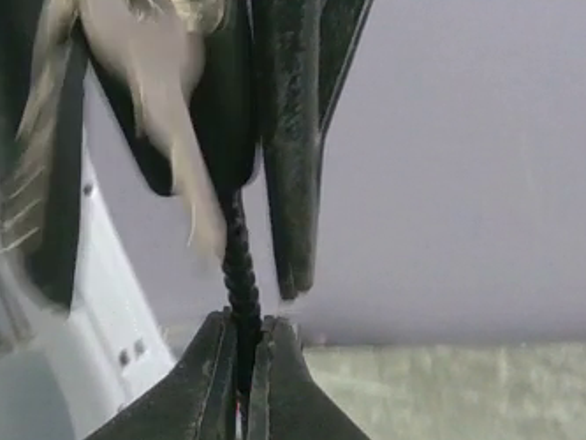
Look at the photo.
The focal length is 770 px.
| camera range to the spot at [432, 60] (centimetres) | 60.6 |
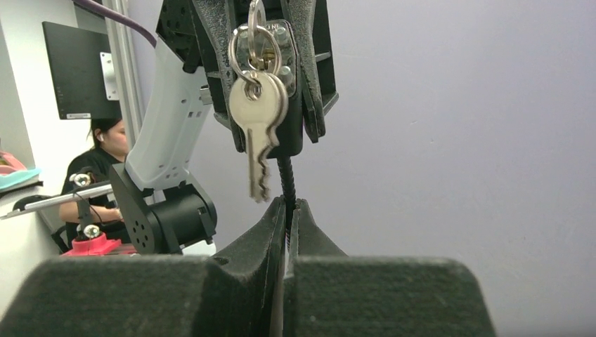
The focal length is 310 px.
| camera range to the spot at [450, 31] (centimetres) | 56.0 |
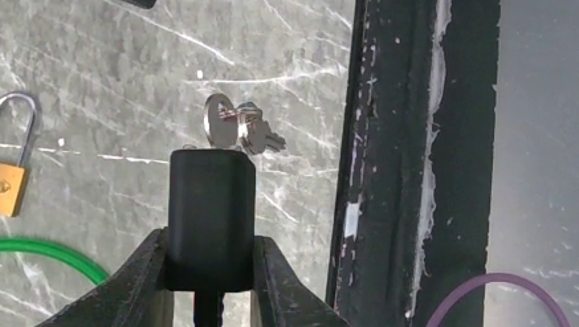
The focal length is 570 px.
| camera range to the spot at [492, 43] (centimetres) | 51.7 |
